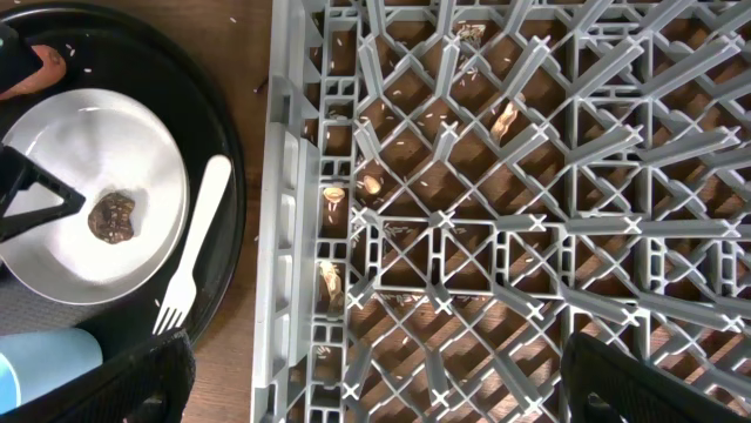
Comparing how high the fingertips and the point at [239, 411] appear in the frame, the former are higher.
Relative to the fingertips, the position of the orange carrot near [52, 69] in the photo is higher.
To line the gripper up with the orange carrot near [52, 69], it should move 285 millimeters to the left and 46 millimeters up.
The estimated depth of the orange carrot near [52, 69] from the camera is 333 millimeters.
